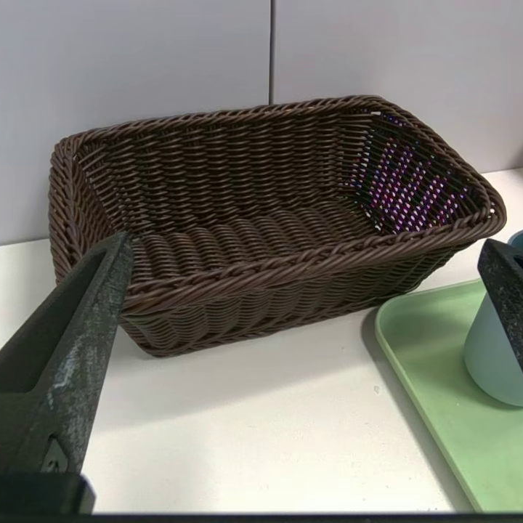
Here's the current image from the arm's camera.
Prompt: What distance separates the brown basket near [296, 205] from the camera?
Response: 18.1 inches

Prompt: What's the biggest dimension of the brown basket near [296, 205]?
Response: 11.5 inches

